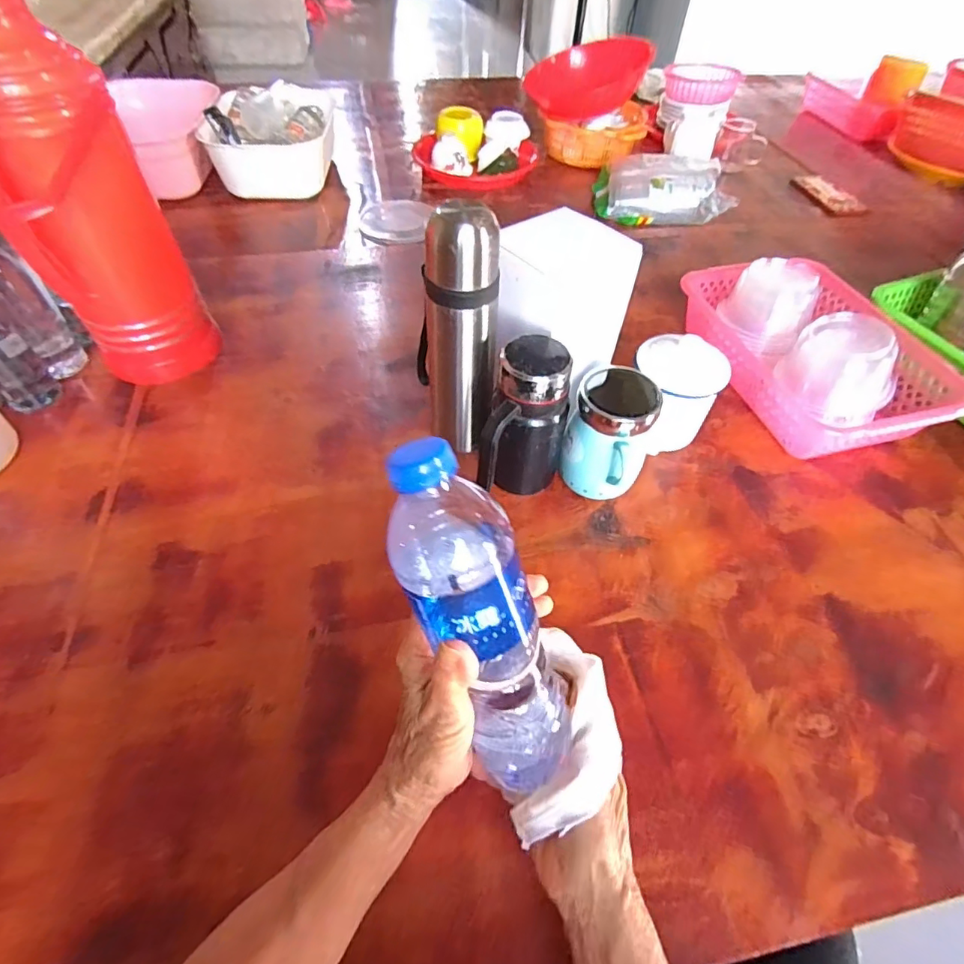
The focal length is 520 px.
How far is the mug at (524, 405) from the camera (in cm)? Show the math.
Opposite edges: (542, 334), (511, 493)
True span ≈ 15.5 cm
Apparent span = √((542 - 511)² + (493 - 334)²) = 162 px
Depth = focal length × true span / apparent span = 520 × 15.5 / 162 = 49.8 cm
